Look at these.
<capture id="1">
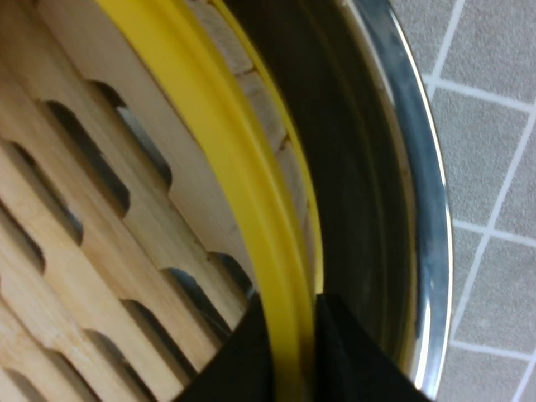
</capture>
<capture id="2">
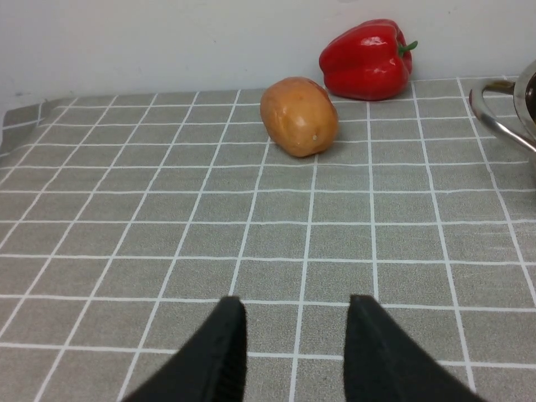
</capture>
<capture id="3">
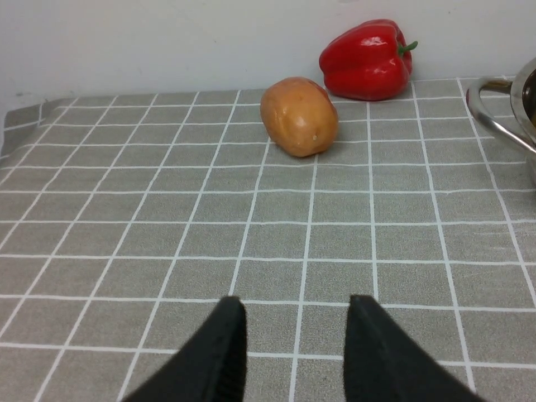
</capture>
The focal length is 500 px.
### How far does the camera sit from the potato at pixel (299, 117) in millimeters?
411 mm

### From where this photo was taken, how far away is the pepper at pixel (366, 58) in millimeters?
480 mm

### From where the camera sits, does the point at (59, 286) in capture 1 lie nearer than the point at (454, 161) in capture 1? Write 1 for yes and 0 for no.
1

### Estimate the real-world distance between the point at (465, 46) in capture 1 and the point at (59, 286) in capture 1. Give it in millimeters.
158 mm

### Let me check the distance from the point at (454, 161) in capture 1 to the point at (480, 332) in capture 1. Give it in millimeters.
75 mm

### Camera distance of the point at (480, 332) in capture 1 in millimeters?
209 mm

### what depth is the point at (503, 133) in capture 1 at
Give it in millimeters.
187 mm

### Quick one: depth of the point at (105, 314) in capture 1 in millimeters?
158 mm

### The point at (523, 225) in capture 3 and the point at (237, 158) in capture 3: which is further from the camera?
The point at (237, 158) in capture 3

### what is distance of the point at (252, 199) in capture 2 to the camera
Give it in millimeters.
400 mm

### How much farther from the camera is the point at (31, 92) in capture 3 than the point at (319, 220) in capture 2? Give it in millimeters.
231 mm

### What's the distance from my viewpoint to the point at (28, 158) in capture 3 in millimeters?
486 mm

